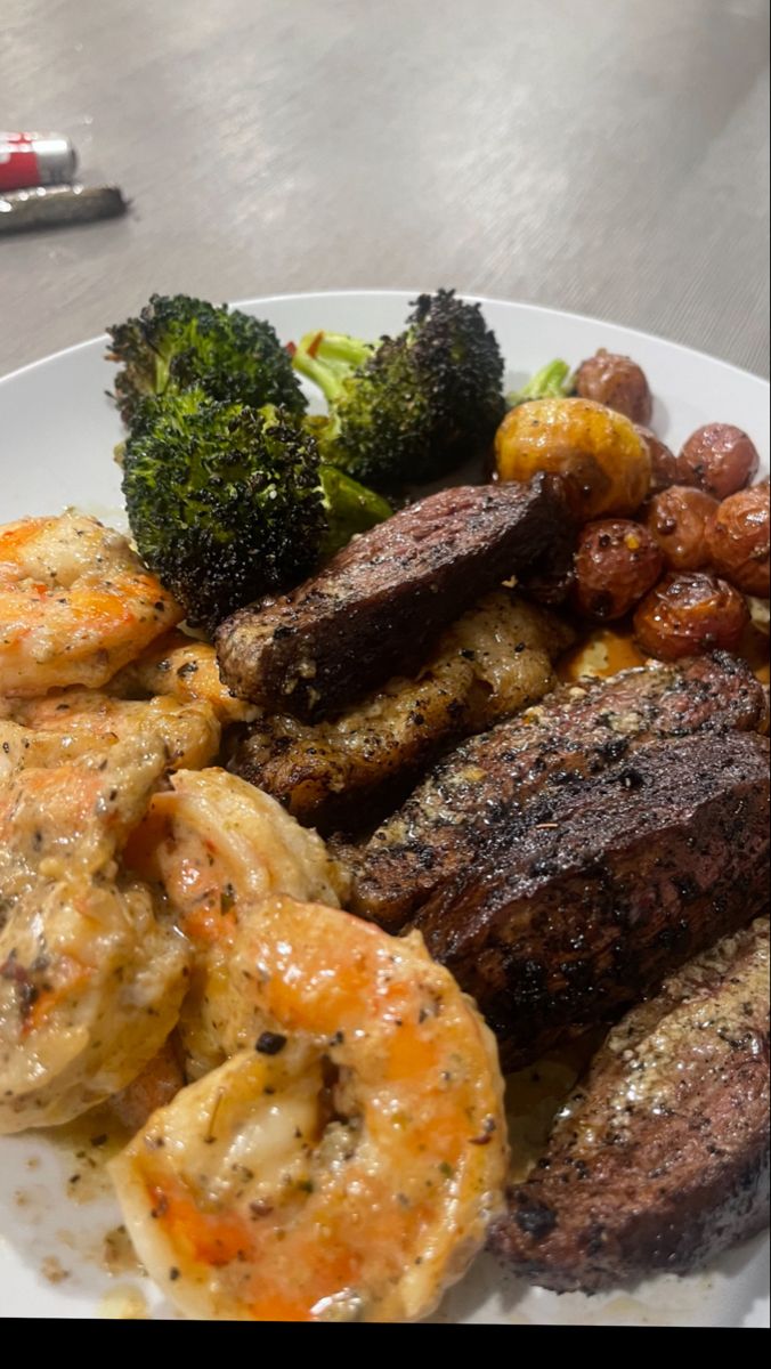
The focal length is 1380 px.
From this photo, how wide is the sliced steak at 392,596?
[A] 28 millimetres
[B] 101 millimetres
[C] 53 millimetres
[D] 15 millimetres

[A]

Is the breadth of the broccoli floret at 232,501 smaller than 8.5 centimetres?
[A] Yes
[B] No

[A]

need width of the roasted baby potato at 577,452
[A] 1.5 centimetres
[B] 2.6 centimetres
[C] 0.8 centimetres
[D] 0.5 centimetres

[B]

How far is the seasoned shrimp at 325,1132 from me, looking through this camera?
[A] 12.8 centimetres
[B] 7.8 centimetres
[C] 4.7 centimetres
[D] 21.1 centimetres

[D]

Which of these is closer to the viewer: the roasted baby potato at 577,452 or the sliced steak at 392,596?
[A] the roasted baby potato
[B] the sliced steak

[B]

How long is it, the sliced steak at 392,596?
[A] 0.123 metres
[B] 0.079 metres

[B]

